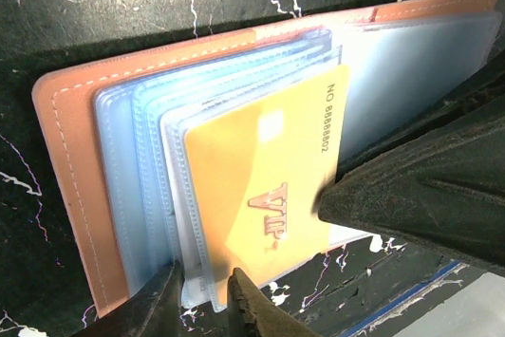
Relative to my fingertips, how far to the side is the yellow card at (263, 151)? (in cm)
2.0 cm to the right
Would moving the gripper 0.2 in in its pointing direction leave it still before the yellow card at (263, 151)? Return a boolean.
true
